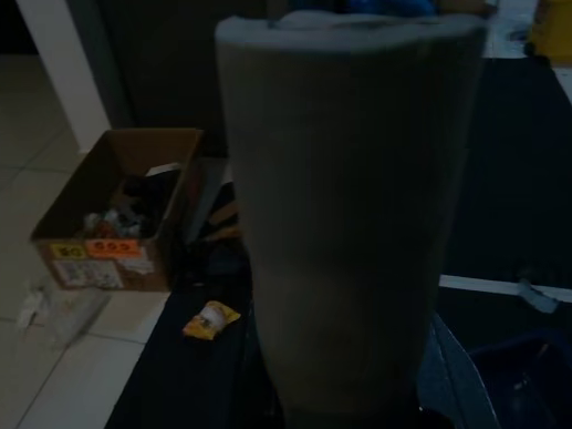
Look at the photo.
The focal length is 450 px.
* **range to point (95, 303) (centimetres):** 111.2
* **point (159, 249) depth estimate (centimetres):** 105.1
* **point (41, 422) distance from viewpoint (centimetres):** 91.4
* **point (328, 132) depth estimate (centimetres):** 6.5
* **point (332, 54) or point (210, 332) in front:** point (332, 54)
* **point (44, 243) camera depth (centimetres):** 103.7
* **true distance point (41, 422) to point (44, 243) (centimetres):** 37.6
